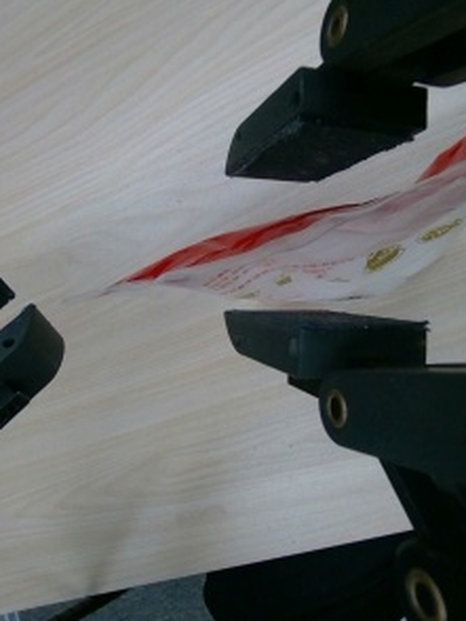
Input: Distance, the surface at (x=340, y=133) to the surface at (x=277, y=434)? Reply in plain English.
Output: The straight-line distance between the surface at (x=340, y=133) and the surface at (x=277, y=434) is 259 mm.
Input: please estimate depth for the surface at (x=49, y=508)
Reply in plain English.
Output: The surface at (x=49, y=508) lies at roughly 362 mm from the camera.
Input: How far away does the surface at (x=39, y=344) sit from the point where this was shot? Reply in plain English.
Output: The camera's distance to the surface at (x=39, y=344) comes out to 124 mm.
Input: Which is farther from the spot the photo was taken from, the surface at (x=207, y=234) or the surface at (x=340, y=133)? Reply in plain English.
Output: Between the surface at (x=207, y=234) and the surface at (x=340, y=133), the more distant from the lens is the surface at (x=207, y=234).
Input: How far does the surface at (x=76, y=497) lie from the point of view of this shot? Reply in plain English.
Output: From the viewpoint of this photo, the surface at (x=76, y=497) is 355 mm away.
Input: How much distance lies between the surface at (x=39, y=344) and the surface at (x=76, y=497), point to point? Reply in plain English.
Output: In the real scene, the surface at (x=39, y=344) and the surface at (x=76, y=497) are separated by 274 mm, point to point.
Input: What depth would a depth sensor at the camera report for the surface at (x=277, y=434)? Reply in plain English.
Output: The distance between the lens and the surface at (x=277, y=434) is 308 mm.
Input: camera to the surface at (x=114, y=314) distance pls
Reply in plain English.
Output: The image puts the surface at (x=114, y=314) at a depth of 344 mm.
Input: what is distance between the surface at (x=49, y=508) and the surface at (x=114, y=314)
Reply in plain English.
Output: From the surface at (x=49, y=508) to the surface at (x=114, y=314) it is 160 mm.
